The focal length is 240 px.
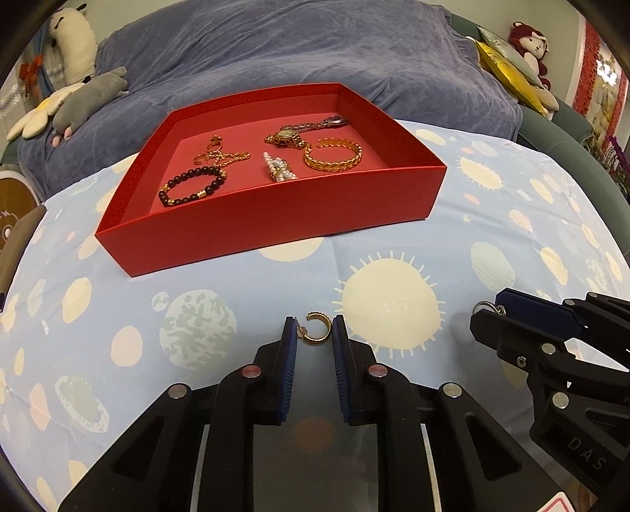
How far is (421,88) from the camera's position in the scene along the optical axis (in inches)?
23.67

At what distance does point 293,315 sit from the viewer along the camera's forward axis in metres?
0.136

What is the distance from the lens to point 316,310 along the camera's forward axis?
0.453 ft

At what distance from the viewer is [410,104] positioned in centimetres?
63.2

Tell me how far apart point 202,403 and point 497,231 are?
24.7cm

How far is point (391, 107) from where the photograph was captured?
0.636 m

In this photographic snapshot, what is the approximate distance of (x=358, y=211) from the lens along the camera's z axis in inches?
6.14

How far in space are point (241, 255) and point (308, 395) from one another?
9.8cm

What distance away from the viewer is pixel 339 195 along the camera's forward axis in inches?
5.52

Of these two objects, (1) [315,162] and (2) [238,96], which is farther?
(2) [238,96]

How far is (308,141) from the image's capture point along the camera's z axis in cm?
25.1

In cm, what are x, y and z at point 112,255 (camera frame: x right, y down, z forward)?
(-14.0, -0.7, 12.4)

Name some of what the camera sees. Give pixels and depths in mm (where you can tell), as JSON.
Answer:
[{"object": "gold bangle", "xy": [333, 154]}, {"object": "dark bead bracelet", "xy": [193, 186]}, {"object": "small gold ear cuff", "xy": [316, 334], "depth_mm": 129}, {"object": "watch", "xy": [287, 134], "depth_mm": 234}, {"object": "red box", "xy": [276, 221], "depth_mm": 146}, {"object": "gold chain", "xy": [221, 154]}]

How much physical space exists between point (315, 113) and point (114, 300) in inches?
13.02

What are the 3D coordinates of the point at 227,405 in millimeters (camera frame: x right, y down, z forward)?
(-27, 42, 61)

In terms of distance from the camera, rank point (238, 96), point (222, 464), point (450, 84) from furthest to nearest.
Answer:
point (450, 84)
point (238, 96)
point (222, 464)

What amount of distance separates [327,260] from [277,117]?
9.95 inches

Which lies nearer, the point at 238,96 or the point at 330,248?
the point at 330,248
